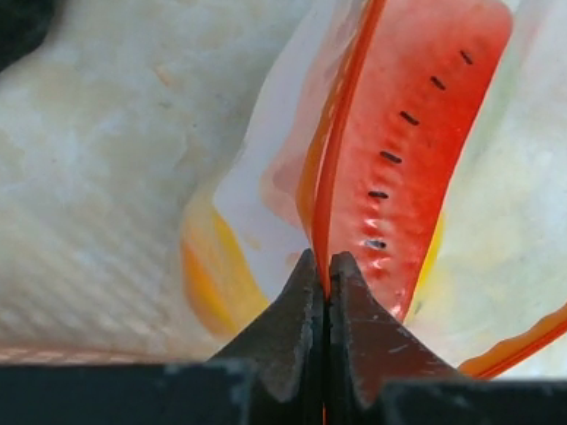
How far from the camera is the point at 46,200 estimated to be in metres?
0.39

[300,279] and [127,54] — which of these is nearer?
[300,279]

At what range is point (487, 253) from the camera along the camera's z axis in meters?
0.38

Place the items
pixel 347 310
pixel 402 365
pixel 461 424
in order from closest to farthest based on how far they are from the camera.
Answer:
1. pixel 461 424
2. pixel 402 365
3. pixel 347 310

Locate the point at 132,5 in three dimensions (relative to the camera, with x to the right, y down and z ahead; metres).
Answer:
(-0.100, -0.138, 0.382)

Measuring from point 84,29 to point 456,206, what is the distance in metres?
0.28

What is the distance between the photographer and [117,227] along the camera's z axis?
0.39 m

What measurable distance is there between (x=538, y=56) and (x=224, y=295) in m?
0.27

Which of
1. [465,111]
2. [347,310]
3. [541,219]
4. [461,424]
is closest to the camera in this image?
[461,424]

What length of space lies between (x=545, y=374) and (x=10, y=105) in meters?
0.40

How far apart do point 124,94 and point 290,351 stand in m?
0.33

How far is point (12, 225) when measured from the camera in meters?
0.39

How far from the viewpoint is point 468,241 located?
1.253ft

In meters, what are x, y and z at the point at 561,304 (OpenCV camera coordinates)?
(0.192, 0.064, 0.381)

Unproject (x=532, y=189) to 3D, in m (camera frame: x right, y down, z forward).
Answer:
(0.171, -0.016, 0.379)

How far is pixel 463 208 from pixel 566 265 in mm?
82

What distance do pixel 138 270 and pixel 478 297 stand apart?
230 mm

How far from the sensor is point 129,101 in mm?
385

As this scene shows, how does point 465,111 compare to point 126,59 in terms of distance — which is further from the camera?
point 126,59

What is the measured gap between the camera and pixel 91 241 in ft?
1.27

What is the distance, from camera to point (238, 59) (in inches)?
15.05

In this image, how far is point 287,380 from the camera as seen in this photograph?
0.235 ft

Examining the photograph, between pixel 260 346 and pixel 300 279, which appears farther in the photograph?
pixel 300 279
